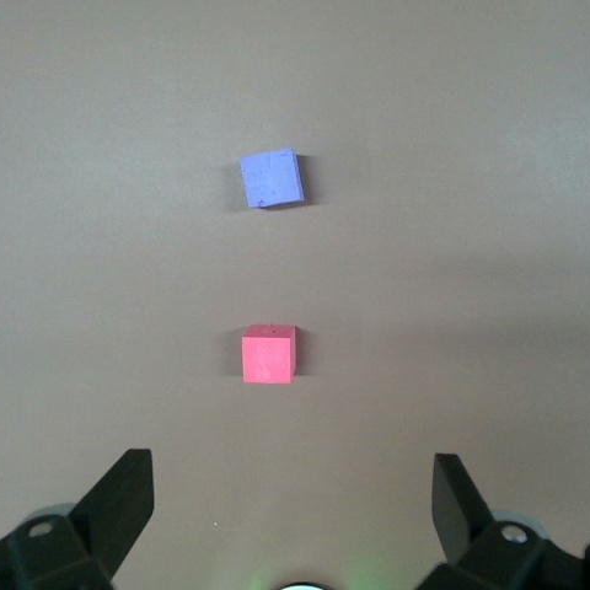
- teleop check: sideways distance from claw to the purple cube near (272, 180)?
- Around 4.9 centimeters left.
- Gripper needs to go left or right to reach the pinkish-red cube near (269, 355)?
- Left, I think.
- Robot, how far forward along the tool axis is the purple cube near (272, 180) from your fingertips?
- Close to 39.6 centimeters.
- how far is the pinkish-red cube near (269, 355) in front of gripper along the direction its pointing
- Around 41.9 centimeters to go.
